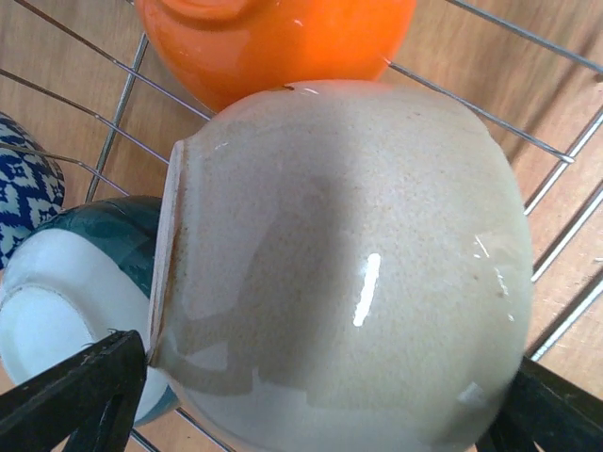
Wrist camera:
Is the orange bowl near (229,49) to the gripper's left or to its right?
left
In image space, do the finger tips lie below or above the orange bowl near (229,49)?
below
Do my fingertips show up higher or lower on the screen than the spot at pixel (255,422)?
higher
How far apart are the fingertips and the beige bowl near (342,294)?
approx. 1.4 inches
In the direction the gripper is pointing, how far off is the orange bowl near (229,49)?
approx. 2.5 inches
